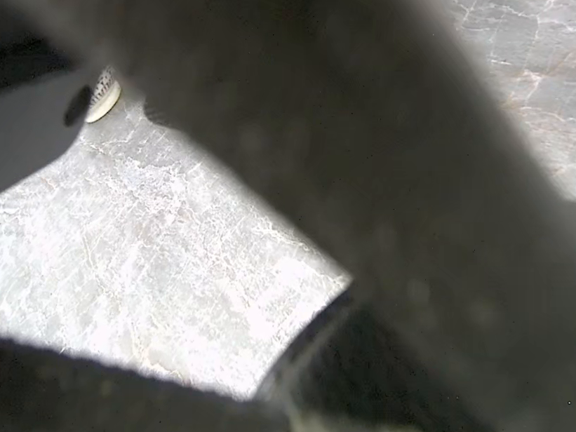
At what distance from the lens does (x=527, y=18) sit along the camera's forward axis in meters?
0.300

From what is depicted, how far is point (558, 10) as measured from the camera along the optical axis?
290 millimetres

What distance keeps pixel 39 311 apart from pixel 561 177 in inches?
13.55

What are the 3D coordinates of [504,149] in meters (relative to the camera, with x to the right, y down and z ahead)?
(0.017, -0.005, 0.037)

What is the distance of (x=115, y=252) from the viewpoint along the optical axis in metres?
0.345

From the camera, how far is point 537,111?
0.851ft

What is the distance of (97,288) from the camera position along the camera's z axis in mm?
334

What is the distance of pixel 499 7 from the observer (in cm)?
31.8

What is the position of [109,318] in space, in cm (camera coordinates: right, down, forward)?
(-11.5, 5.9, 32.0)

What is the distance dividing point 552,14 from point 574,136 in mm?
100

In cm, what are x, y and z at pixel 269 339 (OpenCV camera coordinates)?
(-1.0, 6.0, 26.4)

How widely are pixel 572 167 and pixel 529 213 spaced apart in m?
0.234

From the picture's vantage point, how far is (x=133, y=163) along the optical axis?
38.2cm

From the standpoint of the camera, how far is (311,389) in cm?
7.0

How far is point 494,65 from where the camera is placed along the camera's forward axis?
0.961 feet

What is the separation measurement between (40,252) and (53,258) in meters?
0.018
